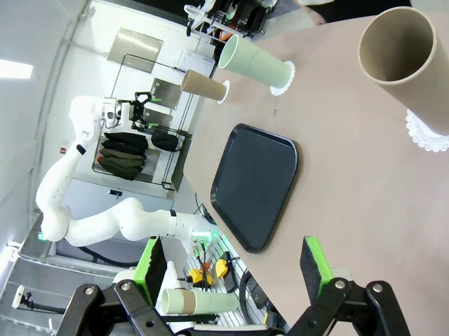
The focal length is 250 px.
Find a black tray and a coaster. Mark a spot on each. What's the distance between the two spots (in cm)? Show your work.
Black tray: at (256, 171), depth ≈ 61.6 cm
Coaster: at (276, 91), depth ≈ 60.8 cm
Gap in the image plane ≈ 21.1 cm
Depth gap = 61.6 − 60.8 = 0.8 cm
Total distance = √(gap in the image plane² + depth gap²) = √(21.1² + 0.8²) = 21.1 cm
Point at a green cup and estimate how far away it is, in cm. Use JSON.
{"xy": [242, 57], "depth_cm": 50.6}
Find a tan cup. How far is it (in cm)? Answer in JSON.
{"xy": [195, 83], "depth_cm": 86.3}
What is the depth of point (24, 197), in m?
3.317
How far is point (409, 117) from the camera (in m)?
0.285
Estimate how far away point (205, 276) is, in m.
0.976
